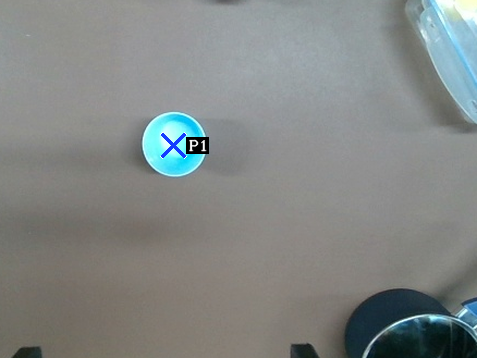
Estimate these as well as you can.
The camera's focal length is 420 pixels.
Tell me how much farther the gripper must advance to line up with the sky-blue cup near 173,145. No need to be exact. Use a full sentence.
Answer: The axial distance from the jaws to the sky-blue cup near 173,145 is 43 centimetres.
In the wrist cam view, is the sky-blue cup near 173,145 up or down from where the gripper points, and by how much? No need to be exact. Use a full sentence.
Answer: The vertical component of the sky-blue cup near 173,145's offset from the gripper axis, in the wrist image, is 8 centimetres up.
